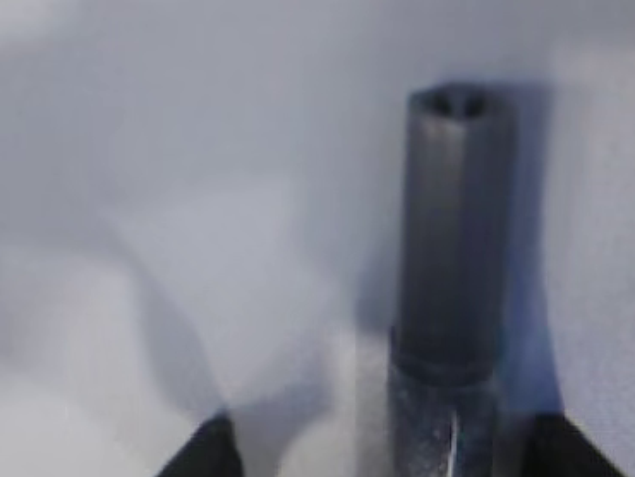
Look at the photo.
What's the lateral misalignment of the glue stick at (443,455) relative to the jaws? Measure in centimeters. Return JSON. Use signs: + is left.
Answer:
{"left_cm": -0.8}
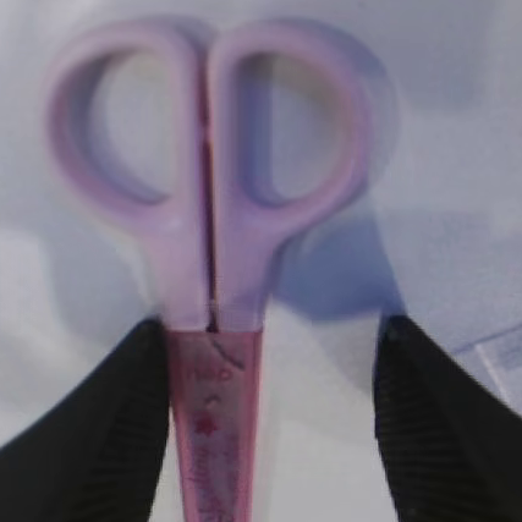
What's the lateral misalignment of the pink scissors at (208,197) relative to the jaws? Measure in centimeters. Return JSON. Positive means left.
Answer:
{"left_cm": 1.1}
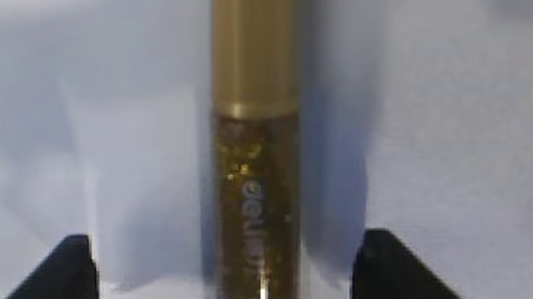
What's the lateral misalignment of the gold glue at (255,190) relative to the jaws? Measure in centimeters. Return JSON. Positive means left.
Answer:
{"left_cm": -0.5}
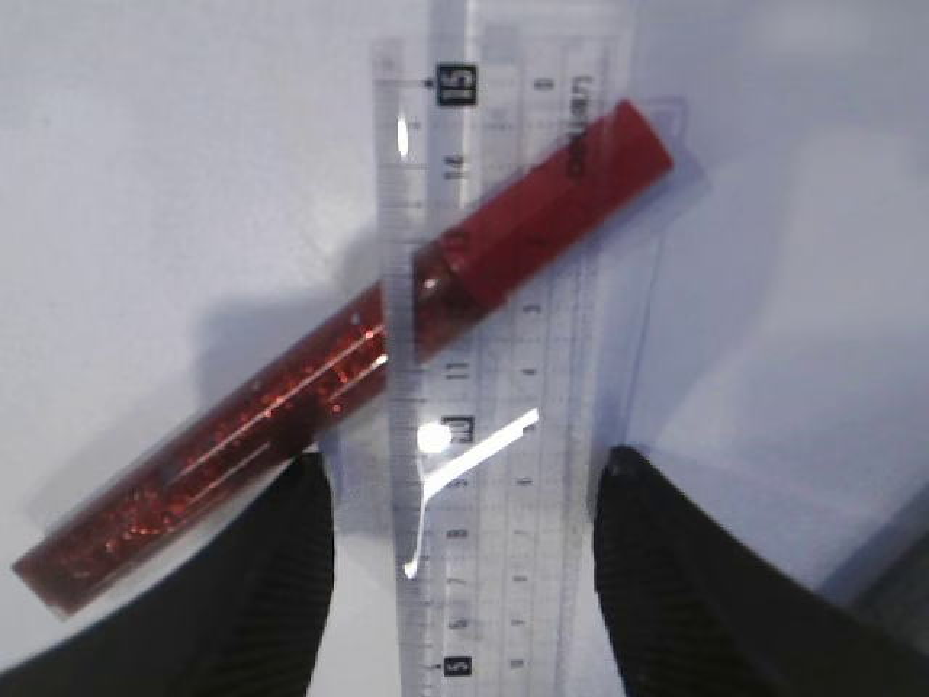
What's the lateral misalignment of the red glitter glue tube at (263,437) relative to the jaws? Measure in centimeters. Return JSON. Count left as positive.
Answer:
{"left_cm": 3.1}
